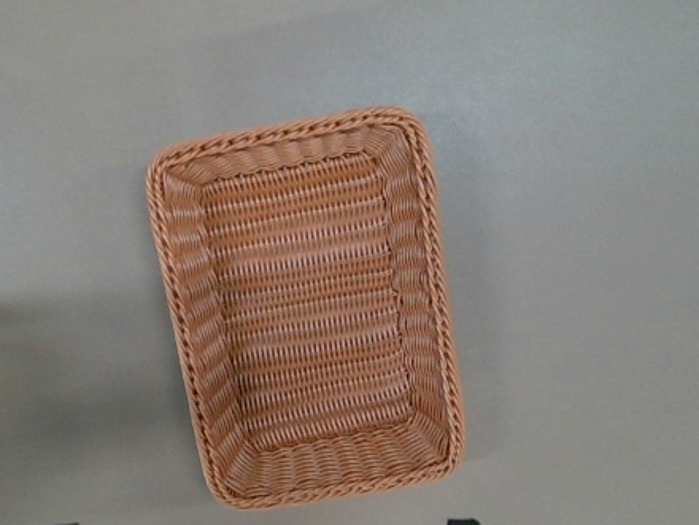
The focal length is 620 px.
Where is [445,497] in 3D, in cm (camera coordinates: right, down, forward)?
(10.0, 24.5, 63.1)

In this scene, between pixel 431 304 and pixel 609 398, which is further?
pixel 609 398

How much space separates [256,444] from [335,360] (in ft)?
0.40

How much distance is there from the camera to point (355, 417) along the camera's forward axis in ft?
2.02

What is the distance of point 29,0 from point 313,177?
1.000 feet

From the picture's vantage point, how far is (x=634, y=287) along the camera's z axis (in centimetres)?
61.6

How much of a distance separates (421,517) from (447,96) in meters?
0.42

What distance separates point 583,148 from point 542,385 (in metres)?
0.23

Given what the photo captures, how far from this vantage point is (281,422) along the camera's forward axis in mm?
613

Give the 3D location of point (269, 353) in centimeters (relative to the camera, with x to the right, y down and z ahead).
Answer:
(-8.0, 9.1, 60.3)

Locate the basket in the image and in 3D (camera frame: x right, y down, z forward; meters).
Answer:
[304, 307], at (-0.045, 0.045, 0.599)

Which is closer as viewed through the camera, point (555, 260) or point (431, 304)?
point (431, 304)

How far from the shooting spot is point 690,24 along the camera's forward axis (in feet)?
1.94

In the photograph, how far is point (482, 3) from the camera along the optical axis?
1.899 feet

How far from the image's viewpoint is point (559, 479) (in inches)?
25.00

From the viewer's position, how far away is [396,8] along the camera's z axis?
575 mm

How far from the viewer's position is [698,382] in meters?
0.63
